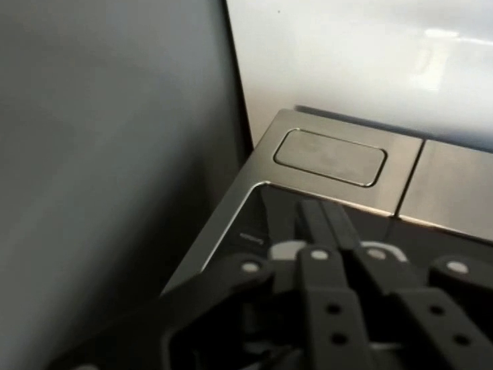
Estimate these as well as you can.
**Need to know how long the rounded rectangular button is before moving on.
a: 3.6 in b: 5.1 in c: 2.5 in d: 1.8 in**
c

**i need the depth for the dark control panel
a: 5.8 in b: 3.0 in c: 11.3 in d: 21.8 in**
c

